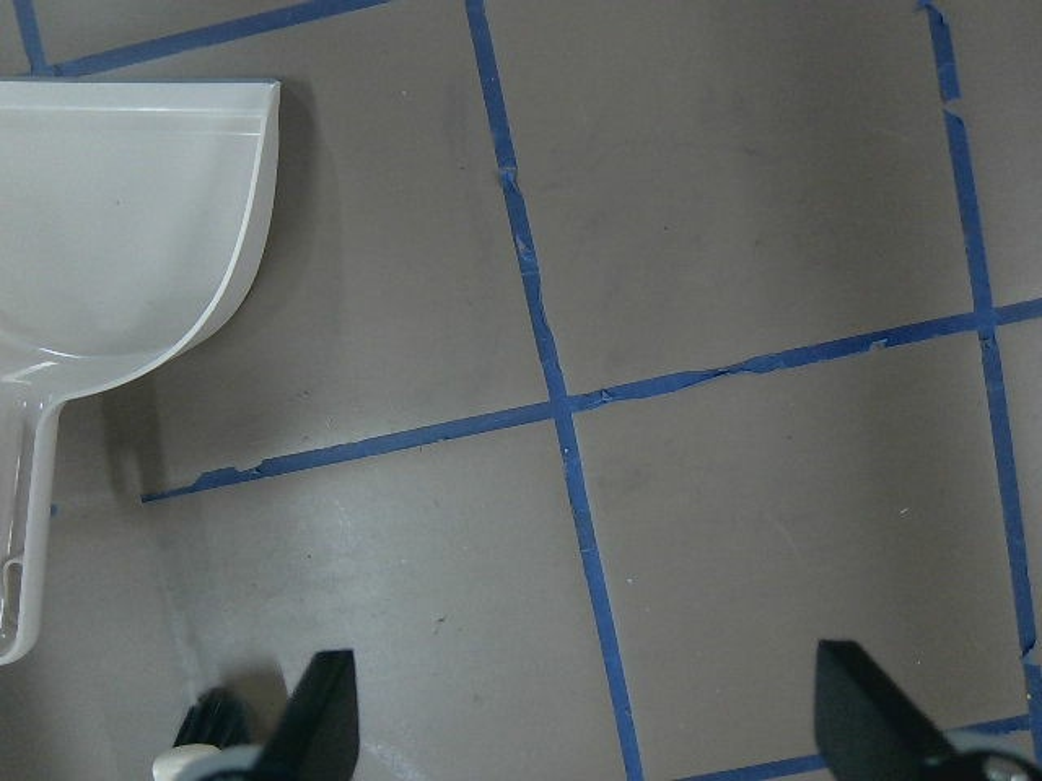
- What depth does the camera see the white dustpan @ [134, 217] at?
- It's about 42.3 cm away.
